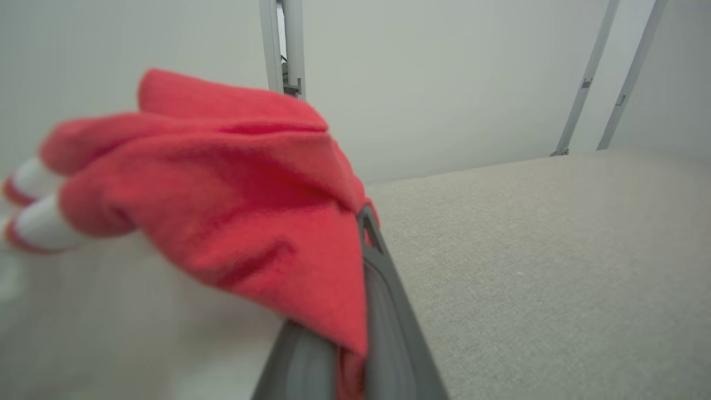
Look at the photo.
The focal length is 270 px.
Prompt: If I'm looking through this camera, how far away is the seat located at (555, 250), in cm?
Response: 29.0 cm

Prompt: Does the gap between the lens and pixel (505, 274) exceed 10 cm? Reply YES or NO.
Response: YES

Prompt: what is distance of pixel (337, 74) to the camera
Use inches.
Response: 23.8 in

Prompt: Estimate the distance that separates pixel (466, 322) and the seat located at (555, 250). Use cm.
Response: 15.2 cm

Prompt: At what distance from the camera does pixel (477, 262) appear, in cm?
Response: 27.8 cm

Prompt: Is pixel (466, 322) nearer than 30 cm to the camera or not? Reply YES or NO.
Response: YES

